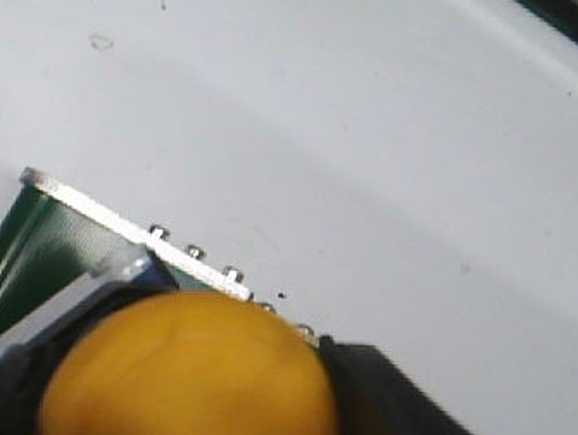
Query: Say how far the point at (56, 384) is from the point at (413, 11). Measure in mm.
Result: ~300 mm
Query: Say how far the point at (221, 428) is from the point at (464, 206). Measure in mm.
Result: ~288 mm
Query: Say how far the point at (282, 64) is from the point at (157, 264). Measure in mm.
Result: ~202 mm
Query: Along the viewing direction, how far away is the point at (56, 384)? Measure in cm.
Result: ~10.6 cm
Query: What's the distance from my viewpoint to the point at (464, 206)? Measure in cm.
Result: ~37.6 cm
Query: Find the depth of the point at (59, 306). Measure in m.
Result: ~0.151 m
